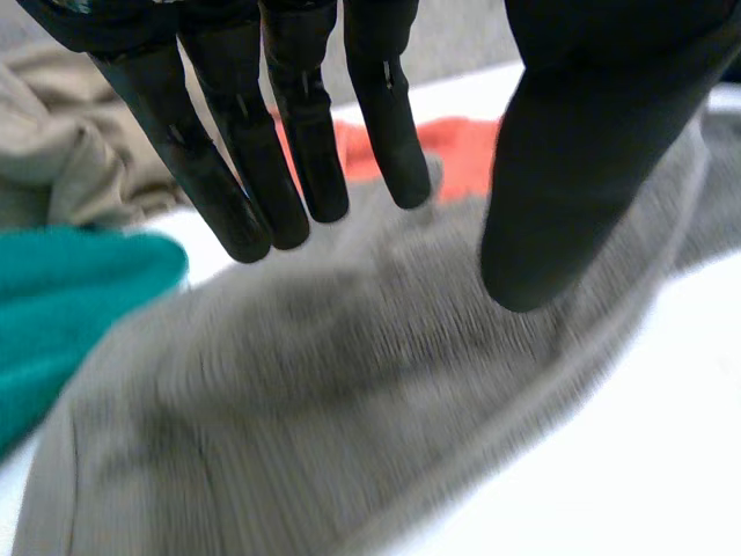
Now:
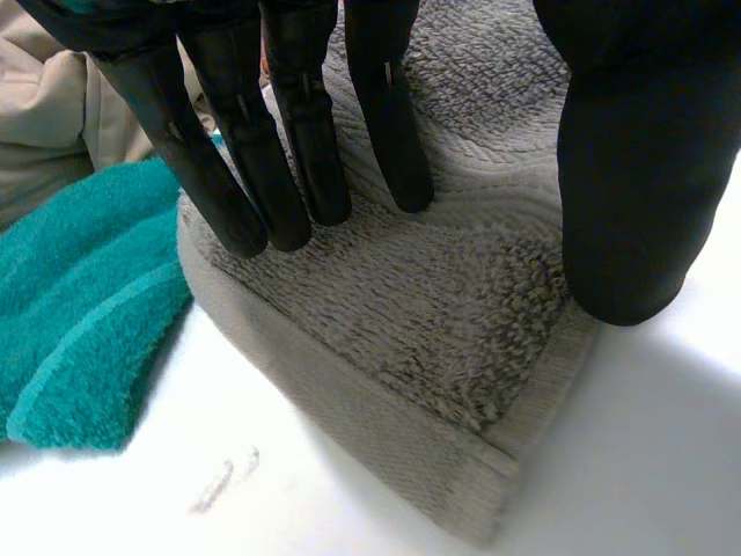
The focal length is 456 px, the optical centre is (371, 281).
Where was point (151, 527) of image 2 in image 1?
out of view
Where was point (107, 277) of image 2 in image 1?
[14, 341]
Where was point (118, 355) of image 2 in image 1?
out of view
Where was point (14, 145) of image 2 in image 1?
out of view
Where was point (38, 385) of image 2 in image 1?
out of view
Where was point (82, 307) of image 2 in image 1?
out of view
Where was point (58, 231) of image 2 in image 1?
out of view
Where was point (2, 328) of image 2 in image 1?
out of view
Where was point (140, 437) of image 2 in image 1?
out of view
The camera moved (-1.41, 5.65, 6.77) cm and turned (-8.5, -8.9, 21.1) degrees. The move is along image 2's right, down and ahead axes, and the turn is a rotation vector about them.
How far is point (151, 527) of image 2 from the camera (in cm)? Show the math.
Same point in image 1: out of view, so can't triangulate
Estimated depth: about 13.2 cm
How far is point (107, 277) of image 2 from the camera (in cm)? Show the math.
Same point in image 1: (14, 341)
Lens distortion: small
Corrected for the turn = (14, 341) rotated by (8.5, 8.9, -21.1) degrees = (150, 370)
Disparity in y = 370 - 277 = 93 px
Pixels from centre = 370 - 281 = 89 px
Depth = (focal length * move down - pixels from centre * move ahead) / disparity = (456 * 5.65 - 89 * 6.77) / 93 = (2576.4 - 602.53) / 93 = 1973.87 / 93 = 21.2 cm
